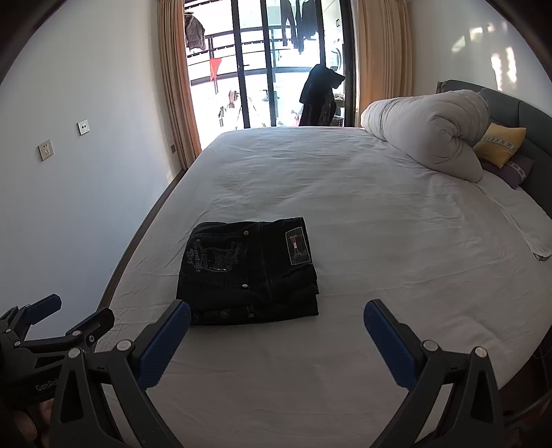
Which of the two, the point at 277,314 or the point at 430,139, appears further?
the point at 430,139

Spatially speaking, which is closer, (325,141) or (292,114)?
(325,141)

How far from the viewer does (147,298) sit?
0.381 metres

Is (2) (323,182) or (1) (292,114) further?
(1) (292,114)

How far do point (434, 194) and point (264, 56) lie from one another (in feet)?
8.392

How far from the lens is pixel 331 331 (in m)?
0.325

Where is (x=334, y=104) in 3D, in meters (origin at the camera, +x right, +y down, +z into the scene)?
(0.613, -1.421, 1.900)

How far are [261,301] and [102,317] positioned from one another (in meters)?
0.254

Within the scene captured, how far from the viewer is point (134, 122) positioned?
4.292 ft

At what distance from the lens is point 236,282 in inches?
15.18

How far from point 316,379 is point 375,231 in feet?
1.313

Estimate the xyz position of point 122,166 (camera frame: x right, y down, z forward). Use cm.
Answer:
(-120.1, -55.0, 126.9)

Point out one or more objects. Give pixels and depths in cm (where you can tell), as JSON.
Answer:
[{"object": "rolled white duvet", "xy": [431, 134], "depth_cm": 64.5}, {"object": "yellow pillow", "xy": [500, 144]}]

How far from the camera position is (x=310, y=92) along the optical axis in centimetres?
172.8

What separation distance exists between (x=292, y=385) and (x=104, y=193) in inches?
61.83

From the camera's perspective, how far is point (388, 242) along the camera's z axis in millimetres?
491

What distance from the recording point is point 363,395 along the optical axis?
0.233 metres

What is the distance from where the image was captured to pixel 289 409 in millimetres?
230
